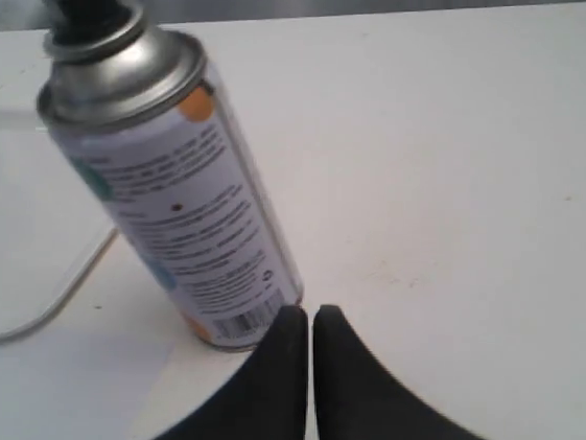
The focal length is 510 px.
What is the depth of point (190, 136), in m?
0.163
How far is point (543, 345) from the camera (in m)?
0.214
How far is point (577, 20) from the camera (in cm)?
38.4
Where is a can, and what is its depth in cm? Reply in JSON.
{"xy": [167, 199], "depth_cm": 17.1}
